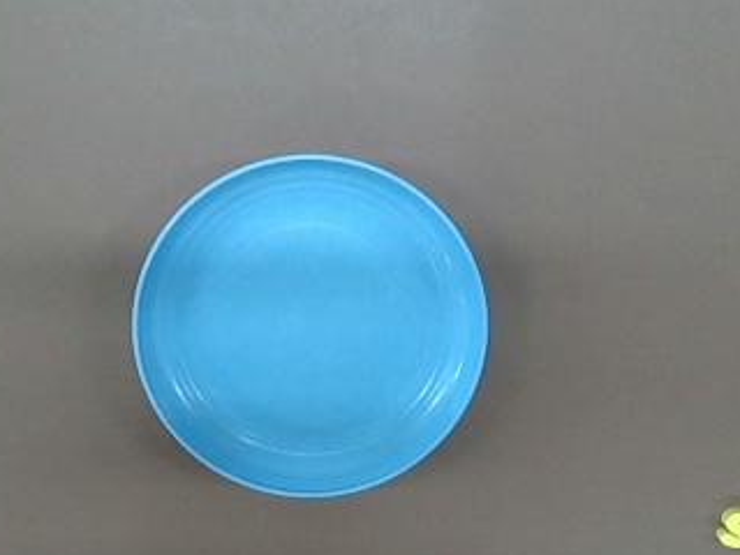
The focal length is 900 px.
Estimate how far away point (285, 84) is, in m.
0.487
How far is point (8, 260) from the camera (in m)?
0.510
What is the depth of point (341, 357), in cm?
52.1
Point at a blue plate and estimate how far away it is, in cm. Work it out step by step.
Position in the image: (308, 320)
Endpoints: (132, 326), (486, 326)
Size in pixels = 486 − 132 = 354 px
Real size ≈ 19.6 cm
Depth = focal length × real size ÷ size in pixels = 900 × 19.6 ÷ 354 = 49.8 cm
